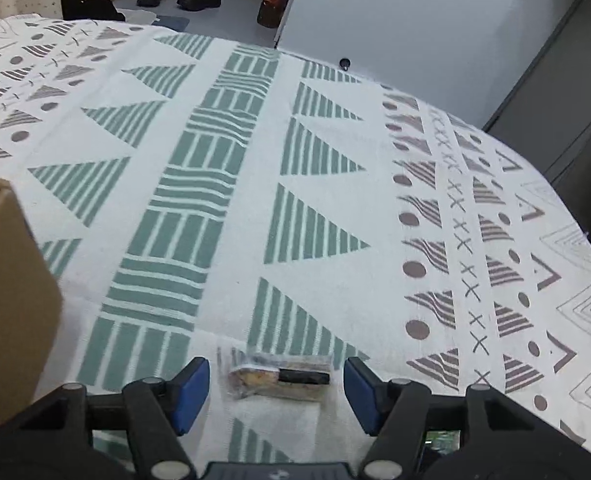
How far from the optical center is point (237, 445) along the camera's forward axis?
0.150 metres

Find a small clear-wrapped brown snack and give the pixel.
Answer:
[280,374]

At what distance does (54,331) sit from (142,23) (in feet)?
5.295

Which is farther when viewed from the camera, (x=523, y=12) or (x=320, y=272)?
(x=523, y=12)

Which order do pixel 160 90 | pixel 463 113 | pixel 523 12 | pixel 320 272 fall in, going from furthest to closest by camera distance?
1. pixel 463 113
2. pixel 523 12
3. pixel 160 90
4. pixel 320 272

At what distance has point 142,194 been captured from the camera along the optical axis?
0.227 meters

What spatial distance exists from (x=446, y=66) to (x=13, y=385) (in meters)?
1.494

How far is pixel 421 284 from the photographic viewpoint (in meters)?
0.244

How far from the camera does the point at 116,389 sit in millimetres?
149

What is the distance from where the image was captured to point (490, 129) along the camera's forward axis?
1.327 meters

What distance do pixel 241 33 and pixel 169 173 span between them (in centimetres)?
147.1

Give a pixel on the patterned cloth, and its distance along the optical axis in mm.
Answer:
[233, 186], 250 mm

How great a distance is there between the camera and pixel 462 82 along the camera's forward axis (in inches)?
48.61

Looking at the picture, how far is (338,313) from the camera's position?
0.212 meters

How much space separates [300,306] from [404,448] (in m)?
0.145

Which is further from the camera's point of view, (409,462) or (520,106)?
(520,106)

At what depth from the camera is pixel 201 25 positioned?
1381 millimetres

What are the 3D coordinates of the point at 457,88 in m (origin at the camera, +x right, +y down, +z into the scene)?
(0.648, -0.619, 1.260)

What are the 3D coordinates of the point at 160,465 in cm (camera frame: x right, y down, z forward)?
(-2.5, 4.2, 5.5)
